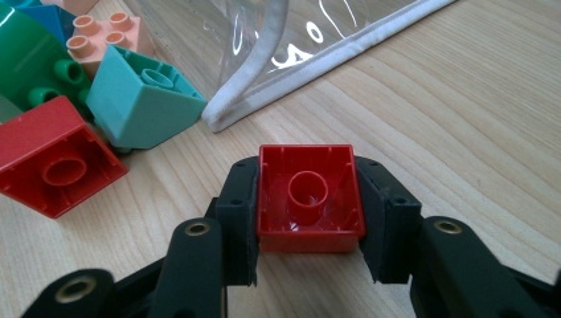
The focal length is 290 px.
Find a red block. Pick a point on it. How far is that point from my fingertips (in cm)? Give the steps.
Where the fingertips would meet: at (303, 176), depth ≈ 11.2 cm
Red block: at (58, 164), depth ≈ 10.1 cm
Ahead = object depth - fingertip depth = 10.1 - 11.2 = -1.1 cm
Right of the fingertips ≈ -8.7 cm
Down from the fingertips ≈ -0.5 cm
Distance = √(ahead² + right² + down²) = √((-1.1)² + (-8.7)² + (-0.5)²) = 8.8 cm
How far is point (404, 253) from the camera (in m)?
0.069
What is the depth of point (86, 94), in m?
0.125
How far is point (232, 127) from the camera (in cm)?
13.2
